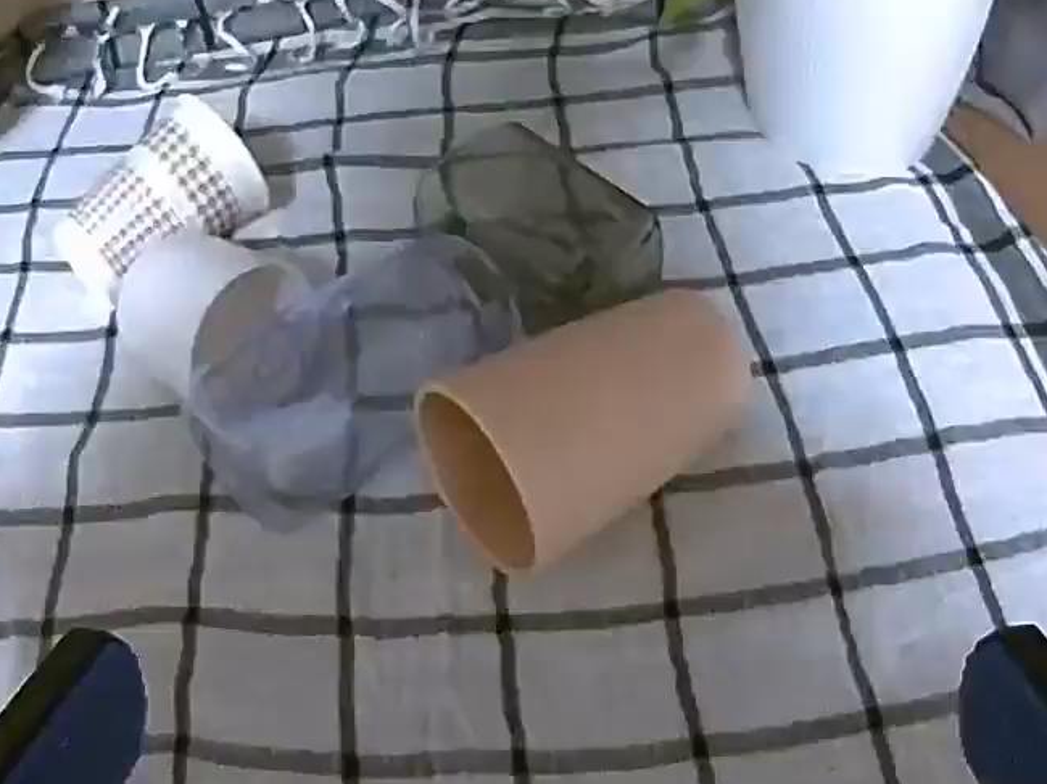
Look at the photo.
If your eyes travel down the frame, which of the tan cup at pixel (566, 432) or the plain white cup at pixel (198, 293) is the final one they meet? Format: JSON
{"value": "the tan cup"}
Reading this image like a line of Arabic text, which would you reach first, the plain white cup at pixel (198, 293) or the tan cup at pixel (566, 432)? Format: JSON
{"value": "the tan cup"}
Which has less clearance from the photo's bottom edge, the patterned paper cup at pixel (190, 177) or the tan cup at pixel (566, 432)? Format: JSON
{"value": "the tan cup"}
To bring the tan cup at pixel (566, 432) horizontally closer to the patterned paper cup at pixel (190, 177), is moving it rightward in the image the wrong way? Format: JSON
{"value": "yes"}
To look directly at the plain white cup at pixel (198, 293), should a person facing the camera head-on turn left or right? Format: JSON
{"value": "right"}
